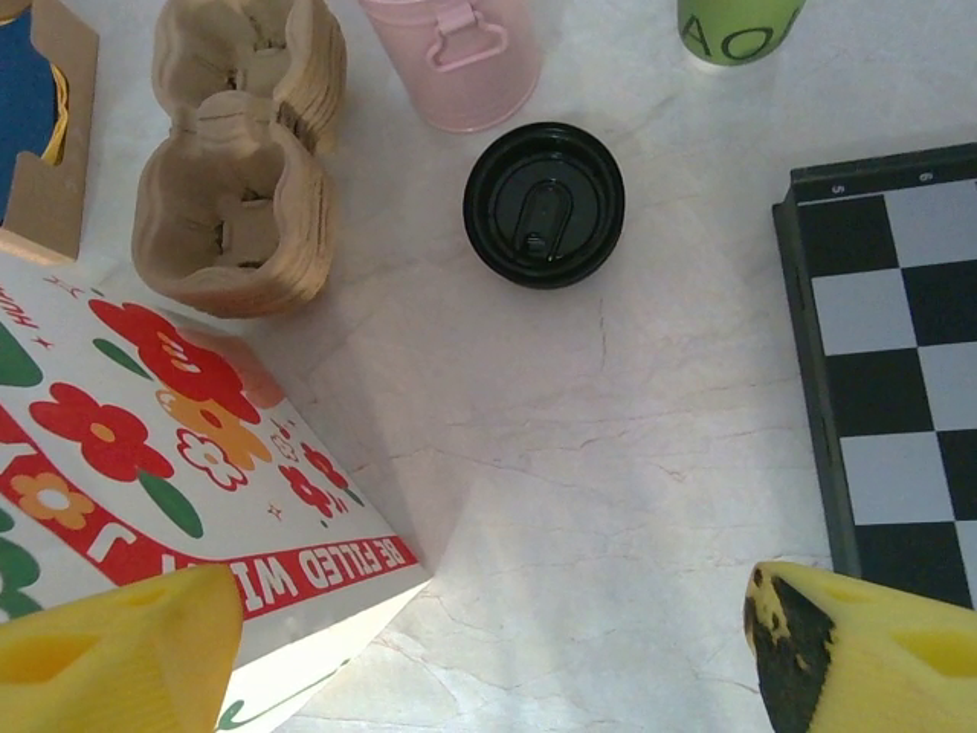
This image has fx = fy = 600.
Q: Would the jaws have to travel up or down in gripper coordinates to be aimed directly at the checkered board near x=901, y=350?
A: down
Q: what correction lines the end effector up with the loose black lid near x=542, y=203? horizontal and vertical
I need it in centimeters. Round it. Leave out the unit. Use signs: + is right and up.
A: [3, 0]
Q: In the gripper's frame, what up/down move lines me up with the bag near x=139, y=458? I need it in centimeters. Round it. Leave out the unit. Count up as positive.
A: -4
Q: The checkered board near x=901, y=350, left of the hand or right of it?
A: right
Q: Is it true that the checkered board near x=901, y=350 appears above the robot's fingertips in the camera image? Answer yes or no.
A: yes
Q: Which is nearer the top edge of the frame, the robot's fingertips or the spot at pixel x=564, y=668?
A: the robot's fingertips
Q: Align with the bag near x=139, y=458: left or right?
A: left
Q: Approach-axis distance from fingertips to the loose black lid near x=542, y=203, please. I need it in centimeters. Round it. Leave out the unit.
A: 29
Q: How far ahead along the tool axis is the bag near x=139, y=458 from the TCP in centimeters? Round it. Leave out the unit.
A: 9
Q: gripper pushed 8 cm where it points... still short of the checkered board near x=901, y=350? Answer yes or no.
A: yes
